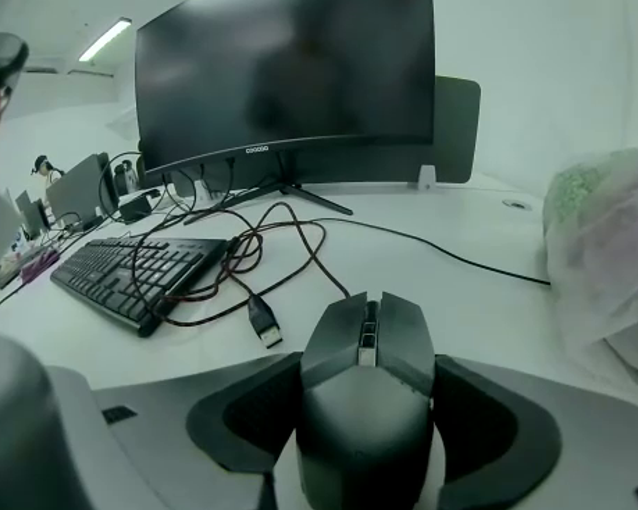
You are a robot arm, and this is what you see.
The loose USB plug at 263,320 is how far from the camera?
Answer:
~5.8 inches.
From the camera, how far is point 499,273?
Answer:
~6.3 inches.
Farther one, point 387,200 or point 275,223?
Answer:
Point 387,200.
How far does the camera sit from point 359,252?
Answer:
~9.1 inches.
Does point 524,249 or point 320,82 sit farther from the camera?
Answer:
Point 320,82.
What's the depth to point 321,229?
Answer:
~11.6 inches.
